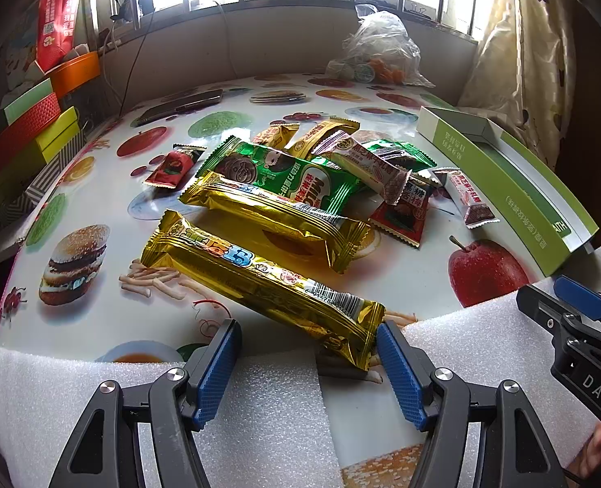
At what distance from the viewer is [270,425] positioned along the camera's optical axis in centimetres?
8.7

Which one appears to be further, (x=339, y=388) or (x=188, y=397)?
(x=339, y=388)

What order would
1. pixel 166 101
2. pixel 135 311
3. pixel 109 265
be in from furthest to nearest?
pixel 166 101 > pixel 109 265 > pixel 135 311

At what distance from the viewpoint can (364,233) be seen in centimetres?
14.6

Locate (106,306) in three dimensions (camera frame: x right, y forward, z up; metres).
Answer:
(-0.131, 0.127, -0.039)

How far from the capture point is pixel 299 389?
0.098 m

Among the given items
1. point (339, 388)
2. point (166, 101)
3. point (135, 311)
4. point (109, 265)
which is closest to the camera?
point (339, 388)

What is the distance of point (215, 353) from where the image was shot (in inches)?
3.33

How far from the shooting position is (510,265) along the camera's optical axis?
0.144m

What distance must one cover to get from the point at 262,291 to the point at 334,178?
0.337 feet

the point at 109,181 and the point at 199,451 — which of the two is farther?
the point at 109,181

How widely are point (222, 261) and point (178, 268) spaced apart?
25mm

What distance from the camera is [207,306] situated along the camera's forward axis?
0.426 ft

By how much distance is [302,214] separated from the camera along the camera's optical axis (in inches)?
5.57

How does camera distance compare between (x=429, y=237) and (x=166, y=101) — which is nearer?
(x=429, y=237)

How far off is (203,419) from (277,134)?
0.746 feet

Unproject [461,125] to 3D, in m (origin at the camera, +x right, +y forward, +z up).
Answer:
(0.232, 0.281, 0.178)

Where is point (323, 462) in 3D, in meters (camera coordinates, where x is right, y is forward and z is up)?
(0.009, 0.074, -0.090)

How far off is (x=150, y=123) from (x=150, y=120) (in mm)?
18

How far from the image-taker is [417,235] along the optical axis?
15.8 cm

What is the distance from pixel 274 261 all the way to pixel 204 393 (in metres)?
0.092

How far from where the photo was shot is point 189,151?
0.717 ft

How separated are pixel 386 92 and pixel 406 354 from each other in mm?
501
